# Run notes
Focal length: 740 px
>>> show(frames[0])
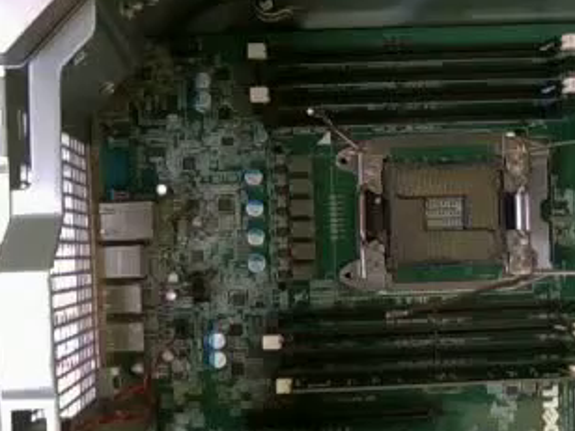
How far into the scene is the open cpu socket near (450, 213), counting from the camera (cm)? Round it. 36 centimeters
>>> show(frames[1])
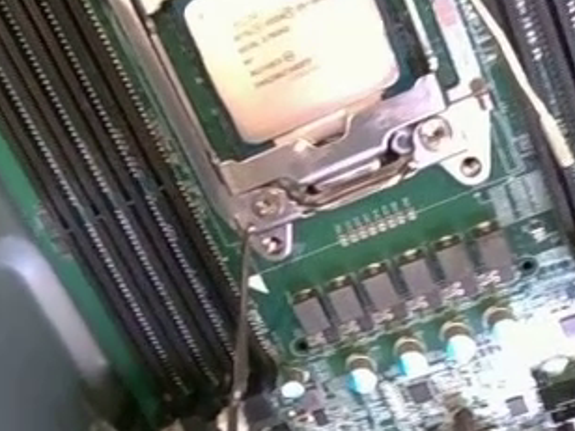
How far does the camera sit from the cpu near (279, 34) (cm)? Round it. 18 centimeters
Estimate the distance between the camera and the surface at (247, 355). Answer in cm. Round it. 21 centimeters
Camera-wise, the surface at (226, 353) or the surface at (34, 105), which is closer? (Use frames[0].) The surface at (34, 105)
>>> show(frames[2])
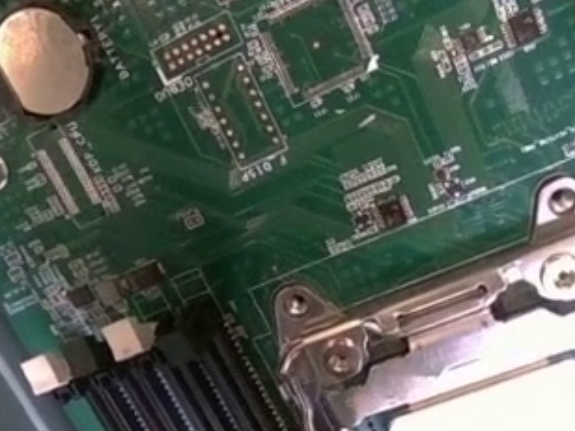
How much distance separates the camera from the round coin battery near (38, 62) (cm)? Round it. 14 centimeters
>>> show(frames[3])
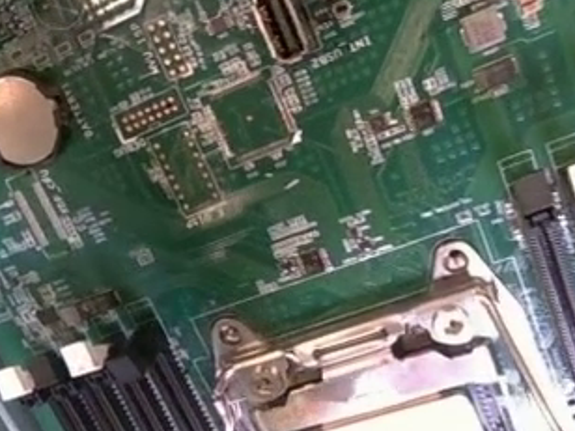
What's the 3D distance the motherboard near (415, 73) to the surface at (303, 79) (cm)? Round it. 2 centimeters
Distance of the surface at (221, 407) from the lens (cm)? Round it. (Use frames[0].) 35 centimeters
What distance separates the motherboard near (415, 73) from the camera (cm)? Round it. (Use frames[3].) 15 centimeters
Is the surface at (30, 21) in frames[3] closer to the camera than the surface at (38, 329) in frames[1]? Yes
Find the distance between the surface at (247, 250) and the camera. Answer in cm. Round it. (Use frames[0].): 36 centimeters
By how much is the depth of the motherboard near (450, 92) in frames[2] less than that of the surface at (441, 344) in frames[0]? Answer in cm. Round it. 22 centimeters
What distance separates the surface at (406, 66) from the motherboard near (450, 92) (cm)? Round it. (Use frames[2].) 1 centimeter
